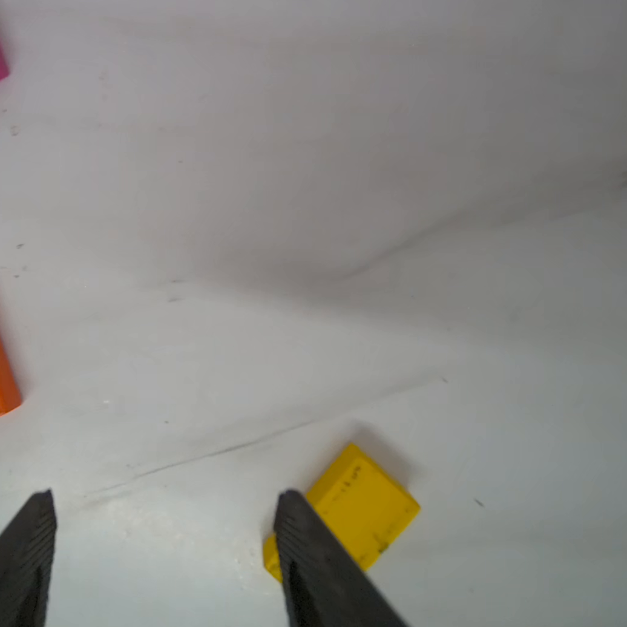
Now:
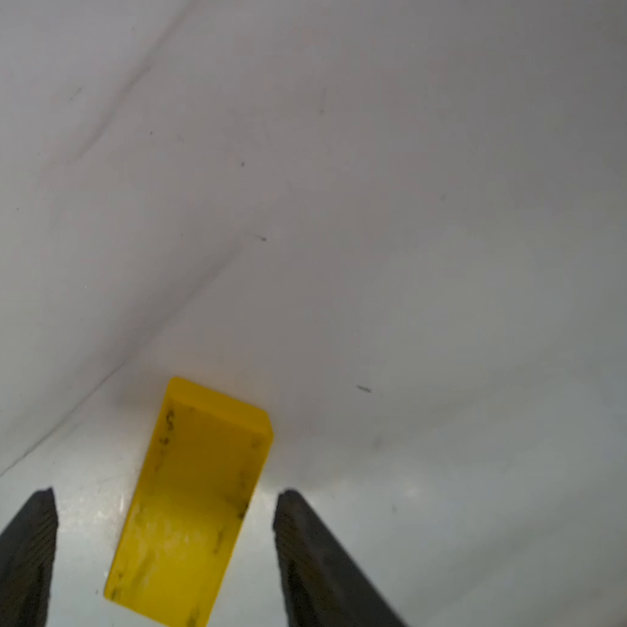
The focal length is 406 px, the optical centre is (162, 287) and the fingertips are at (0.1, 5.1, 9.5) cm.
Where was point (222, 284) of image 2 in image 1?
[407, 398]
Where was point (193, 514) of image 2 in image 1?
[348, 537]
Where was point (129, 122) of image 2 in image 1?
[381, 274]
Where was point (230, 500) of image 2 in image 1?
[377, 539]
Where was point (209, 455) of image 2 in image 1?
[373, 504]
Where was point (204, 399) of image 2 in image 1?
[374, 467]
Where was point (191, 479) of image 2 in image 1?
[355, 515]
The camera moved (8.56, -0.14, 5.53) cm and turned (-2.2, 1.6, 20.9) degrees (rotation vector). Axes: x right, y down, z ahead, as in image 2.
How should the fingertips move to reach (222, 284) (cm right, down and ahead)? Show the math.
Same point in image 1: (407, 398)
Lens distortion: small
Without the rotation = (407, 398) rotated by (2.2, -1.6, -20.9) degrees = (411, 290)
Disparity in x = 411 - 222 = 189 px
Pixels from centre = 411 - 162 = 249 px
Depth = (focal length × move right - pixels from centre × move ahead) / disparity = (406 × 8.56 - 249 × 5.53) / 189 = (3475.36 - 1376.97) / 189 = 2098.39 / 189 = 11.1 cm
Right of the camera = (x - centre x) × depth / focal length = (222 - 162) × 11.1 / 406 = 1.6 cm
Down from the camera = (y - centre y) × depth / focal length = (284 - 287) × 11.1 / 406 = -0.1 cm
From the fingertips = (right, down, depth) - fingertips = (1.6, -0.1, 11.1) - (0.1, 5.1, 9.5) = (1.5, -5.2, 1.6) cm
Between the fingers? no
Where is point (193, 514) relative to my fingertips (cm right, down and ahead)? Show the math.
Same point in image 1: (348, 537)
Lens distortion: small
Without the rotation = (348, 537) rotated by (2.2, -1.6, -20.9) degrees = (403, 436)
Disparity in x = 403 - 193 = 210 px
Pixels from centre = 403 - 162 = 241 px
Depth = (focal length × move right - pixels from centre × move ahead) / disparity = (406 × 8.56 - 241 × 5.53) / 210 = (3475.36 - 1332.73) / 210 = 2142.63 / 210 = 10.2 cm
Right of the camera ≈ 0.8 cm
Down from the camera ≈ 5.3 cm
From the fingertips = (right, down, depth) - fingertips = (0.8, 5.3, 10.2) - (0.1, 5.1, 9.5) = (0.7, 0.2, 0.7) cm
Between the fingers? maybe
